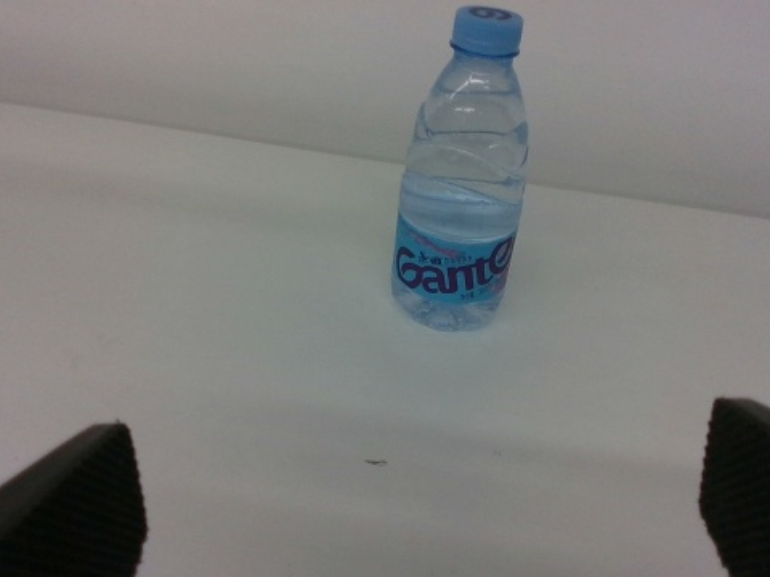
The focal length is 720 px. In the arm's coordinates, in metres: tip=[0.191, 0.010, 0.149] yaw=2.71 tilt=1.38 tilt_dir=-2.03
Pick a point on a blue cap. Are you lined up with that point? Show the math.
Blue cap: at (486, 26)
Going straight down, the gripper lands: below the picture
Offset right in the picture ≈ 0.028 m
Offset up in the picture ≈ 0.231 m
Picture right, in the arm's axes = (cos(yaw), sin(yaw)) = (cos(2.71), sin(2.71)) = (-0.908, 0.418)
Picture up, in the arm's axes = (-sin(yaw), cos(yaw)) = (-0.418, -0.908)
Move = offset right × picture right + offset up × picture up = 0.028 × (-0.908, 0.418) + 0.231 × (-0.418, -0.908) = (-0.122, -0.198) m
Goal = tip + move = (0.191, 0.010) + (-0.122, -0.198) = (0.069, -0.188) m
Length of the move = √((-0.122)² + (-0.198)²) = 0.233 m
Lined up (within 0.02 m)? 0.233 ≥ 0.02, so no
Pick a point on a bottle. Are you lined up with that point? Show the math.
Bottle: at (462, 186)
Going straight down, the gripper lands: below the picture
Offset right in the picture ≈ 0.031 m
Offset up in the picture ≈ 0.234 m
Picture right, in the arm's axes = (cos(yaw), sin(yaw)) = (cos(2.71), sin(2.71)) = (-0.908, 0.418)
Picture up, in the arm's axes = (-sin(yaw), cos(yaw)) = (-0.418, -0.908)
Move = offset right × picture right + offset up × picture up = 0.031 × (-0.908, 0.418) + 0.234 × (-0.418, -0.908) = (-0.126, -0.200) m
Goal = tip + move = (0.191, 0.010) + (-0.126, -0.200) = (0.065, -0.190) m
Length of the move = √((-0.126)² + (-0.200)²) = 0.236 m
Lined up (within 0.02 m)? 0.236 ≥ 0.02, so no
